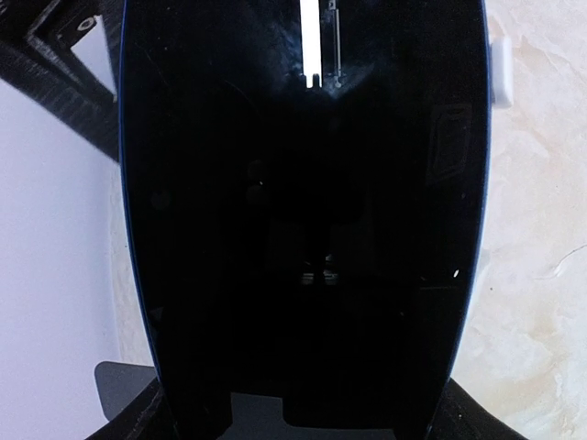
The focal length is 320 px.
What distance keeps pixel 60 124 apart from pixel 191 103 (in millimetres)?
489

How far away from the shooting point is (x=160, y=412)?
2.77 inches

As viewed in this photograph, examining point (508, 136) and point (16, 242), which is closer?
point (508, 136)

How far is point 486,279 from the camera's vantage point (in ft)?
0.426

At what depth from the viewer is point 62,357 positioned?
14.87 inches

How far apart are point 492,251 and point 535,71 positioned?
0.088 meters

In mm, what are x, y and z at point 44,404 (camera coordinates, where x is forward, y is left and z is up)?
(338, 387, -285)

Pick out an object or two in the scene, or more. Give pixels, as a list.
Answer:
- phone (303, 229)

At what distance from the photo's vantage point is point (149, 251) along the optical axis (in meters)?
0.062

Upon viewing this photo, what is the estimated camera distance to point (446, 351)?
61 millimetres

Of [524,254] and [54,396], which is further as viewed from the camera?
[54,396]

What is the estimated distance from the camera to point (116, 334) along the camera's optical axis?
0.452 m

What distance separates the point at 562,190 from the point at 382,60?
0.116 m

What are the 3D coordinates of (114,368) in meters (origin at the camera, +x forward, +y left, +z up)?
(0.202, 0.137, -0.113)

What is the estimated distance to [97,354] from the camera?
0.424 metres

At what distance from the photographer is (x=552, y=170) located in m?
0.110

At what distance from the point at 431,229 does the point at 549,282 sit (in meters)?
0.106

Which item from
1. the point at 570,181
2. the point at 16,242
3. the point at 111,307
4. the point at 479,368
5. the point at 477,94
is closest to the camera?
the point at 477,94
